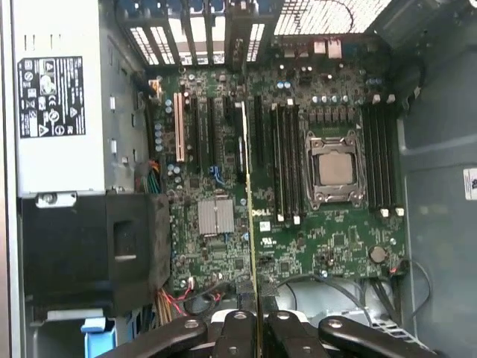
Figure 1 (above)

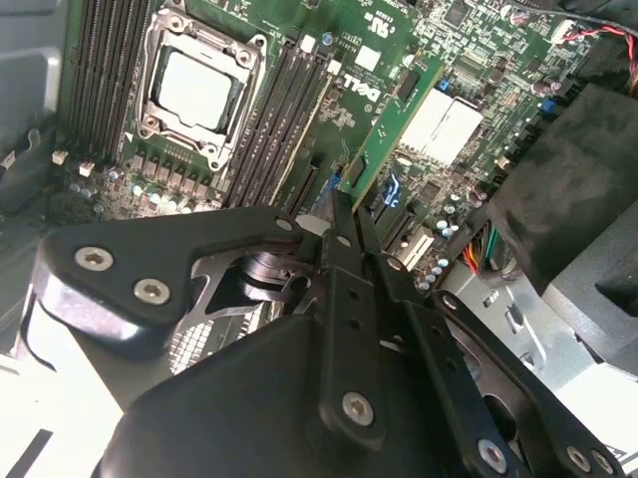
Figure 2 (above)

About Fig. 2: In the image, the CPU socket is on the left.
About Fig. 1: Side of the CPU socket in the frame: right.
